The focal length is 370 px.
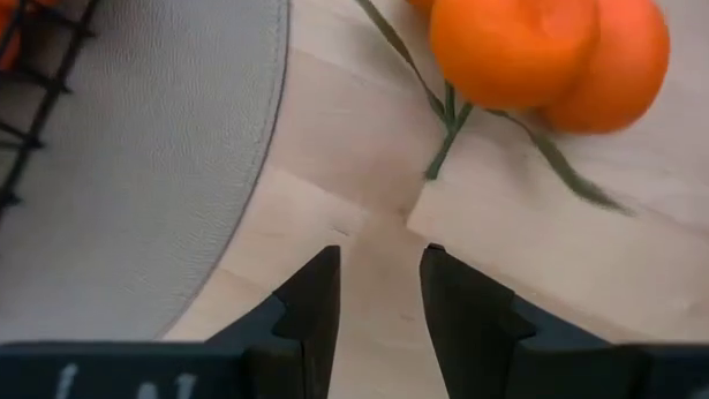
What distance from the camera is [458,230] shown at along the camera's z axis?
0.489 feet

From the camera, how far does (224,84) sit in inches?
5.82

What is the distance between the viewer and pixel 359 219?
150mm

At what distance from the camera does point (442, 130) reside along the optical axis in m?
0.148

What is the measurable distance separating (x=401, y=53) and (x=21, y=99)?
15.9 centimetres

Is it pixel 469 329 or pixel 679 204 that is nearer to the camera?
pixel 469 329

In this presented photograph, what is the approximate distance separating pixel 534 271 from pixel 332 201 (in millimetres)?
86

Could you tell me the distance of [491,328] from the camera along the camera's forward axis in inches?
2.66

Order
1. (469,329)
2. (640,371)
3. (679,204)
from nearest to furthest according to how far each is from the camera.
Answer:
(640,371) < (469,329) < (679,204)

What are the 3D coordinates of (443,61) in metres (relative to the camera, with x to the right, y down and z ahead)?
(0.025, -0.038, 0.101)

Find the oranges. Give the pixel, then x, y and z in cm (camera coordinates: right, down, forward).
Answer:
[545,49], at (4.8, -3.8, 9.1)

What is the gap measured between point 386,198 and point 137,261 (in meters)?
0.107

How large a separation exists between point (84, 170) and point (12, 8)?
61 mm

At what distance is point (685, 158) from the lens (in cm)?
14.6

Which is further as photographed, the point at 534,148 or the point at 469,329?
the point at 534,148

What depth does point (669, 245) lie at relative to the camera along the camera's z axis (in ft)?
0.483

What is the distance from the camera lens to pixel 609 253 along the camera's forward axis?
0.485 feet

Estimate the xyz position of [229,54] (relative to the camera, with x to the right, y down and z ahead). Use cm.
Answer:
(-5.1, -5.9, 14.7)
